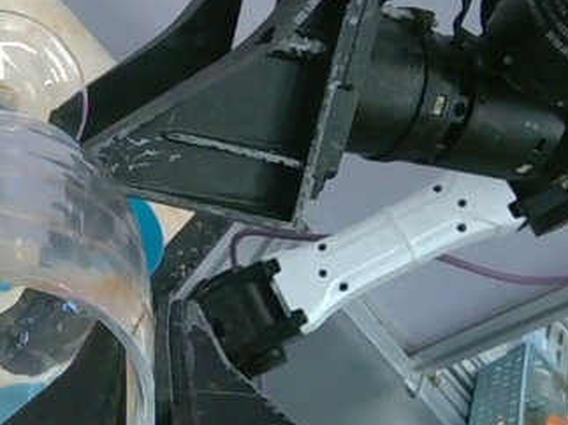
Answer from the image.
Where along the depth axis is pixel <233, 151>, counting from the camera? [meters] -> 0.265
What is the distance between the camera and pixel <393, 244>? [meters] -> 0.626
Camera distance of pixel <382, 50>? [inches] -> 11.9
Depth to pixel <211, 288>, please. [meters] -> 0.620
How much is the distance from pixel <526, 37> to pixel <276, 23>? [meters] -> 0.103
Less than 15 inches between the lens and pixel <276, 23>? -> Yes
